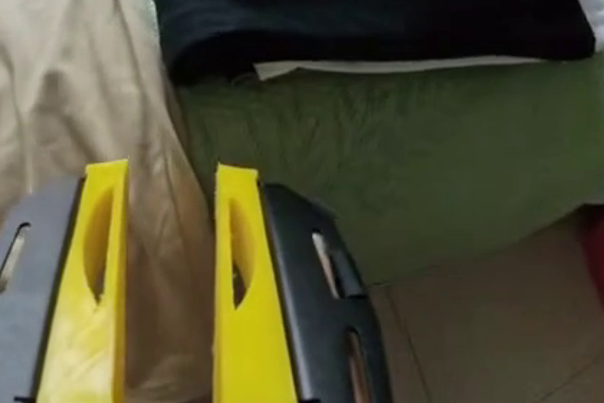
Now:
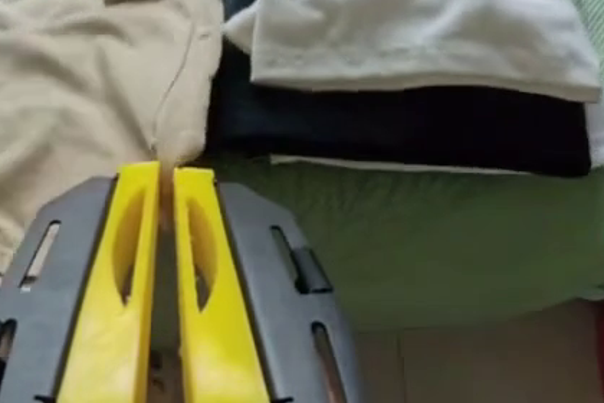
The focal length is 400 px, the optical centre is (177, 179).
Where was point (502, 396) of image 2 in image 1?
[508, 331]
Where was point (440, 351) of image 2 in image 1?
[437, 299]
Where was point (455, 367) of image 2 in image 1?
[455, 312]
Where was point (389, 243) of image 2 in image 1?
[408, 160]
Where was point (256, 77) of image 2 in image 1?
out of view
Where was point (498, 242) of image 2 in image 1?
[516, 144]
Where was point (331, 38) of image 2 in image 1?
out of view
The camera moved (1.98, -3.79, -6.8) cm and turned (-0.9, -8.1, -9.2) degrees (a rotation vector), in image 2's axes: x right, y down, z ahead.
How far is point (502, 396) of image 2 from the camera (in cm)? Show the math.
Same point in image 1: (508, 331)
Lens distortion: too large to triangulate
Estimated depth ≈ 57.2 cm
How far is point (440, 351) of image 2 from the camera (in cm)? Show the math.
Same point in image 1: (437, 299)
Lens distortion: too large to triangulate
Estimated depth ≈ 65.3 cm
